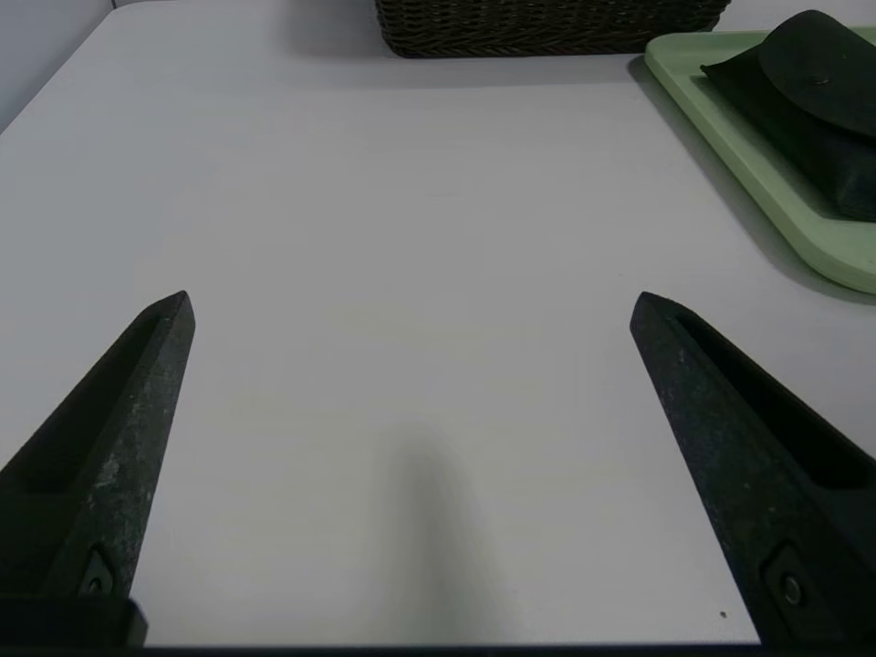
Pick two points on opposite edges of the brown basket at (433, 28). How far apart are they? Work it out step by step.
Actual size ≈ 22.7 cm
Edge pixels: (382, 28), (709, 28)
Size in pixels = 709 - 382 = 327 px
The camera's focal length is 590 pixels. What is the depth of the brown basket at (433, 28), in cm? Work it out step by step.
Depth = focal length * actual size / size in pixels = 590 * 22.7 / 327 = 41.0 cm
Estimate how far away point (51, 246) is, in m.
0.293
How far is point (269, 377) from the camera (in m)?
0.231
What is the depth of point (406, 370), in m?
0.230
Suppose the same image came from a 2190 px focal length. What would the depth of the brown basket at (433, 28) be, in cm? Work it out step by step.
Depth = focal length * actual size / size in pixels = 2190 * 22.7 / 327 = 152.0 cm
